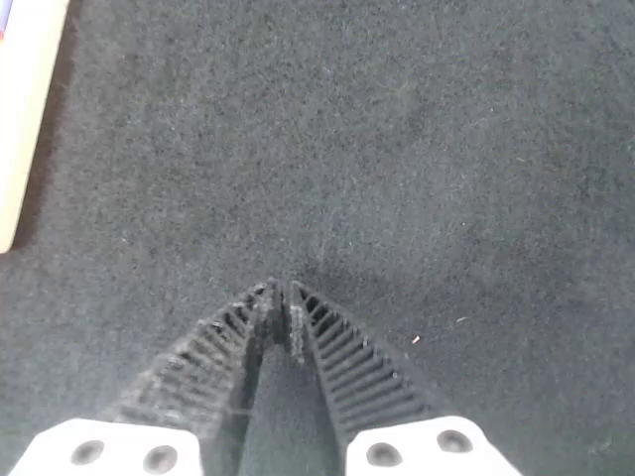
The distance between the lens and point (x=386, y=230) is 5.6 in.
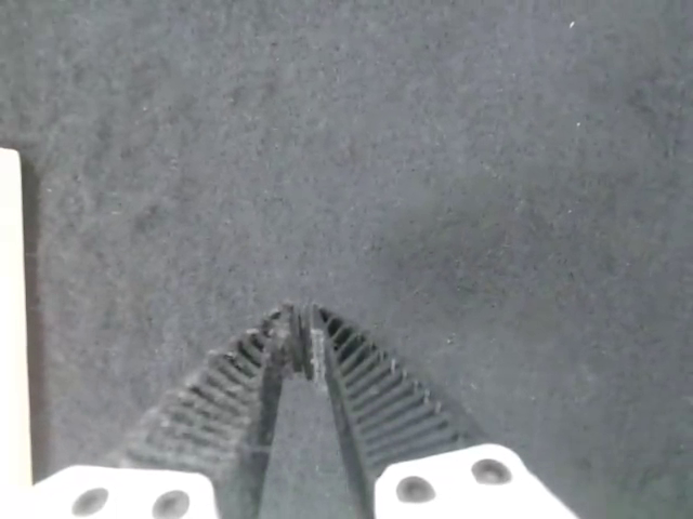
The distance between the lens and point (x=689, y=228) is 6.8 in.
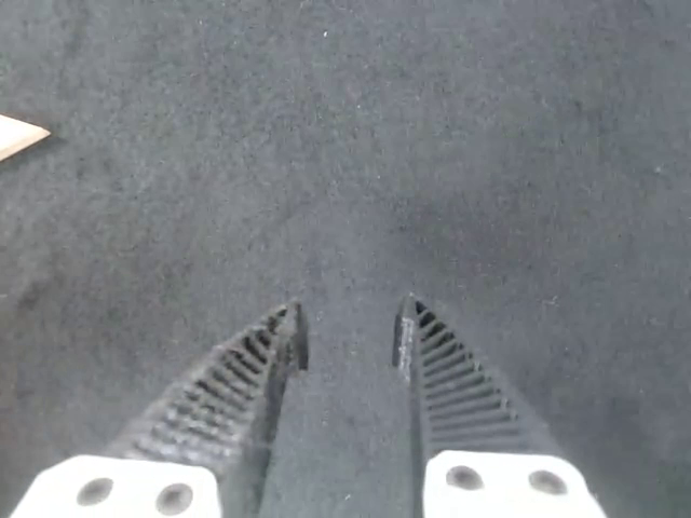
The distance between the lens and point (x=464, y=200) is 7.7 in.
